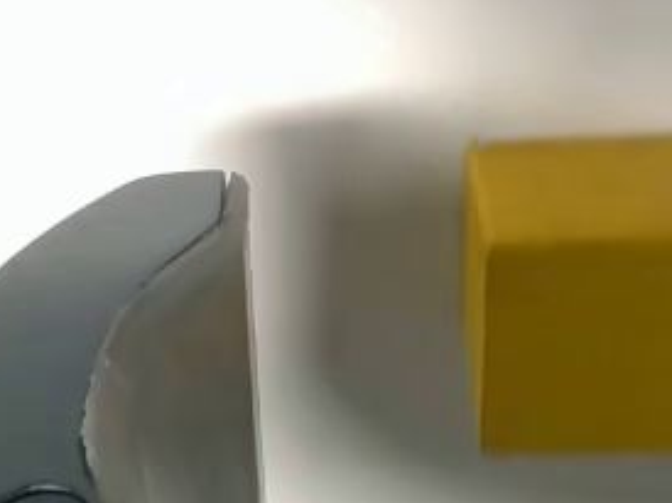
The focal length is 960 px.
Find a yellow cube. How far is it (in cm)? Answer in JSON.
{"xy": [616, 256], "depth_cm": 14.2}
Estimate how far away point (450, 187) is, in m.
0.18
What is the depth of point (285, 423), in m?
0.21
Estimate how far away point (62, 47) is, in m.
0.18
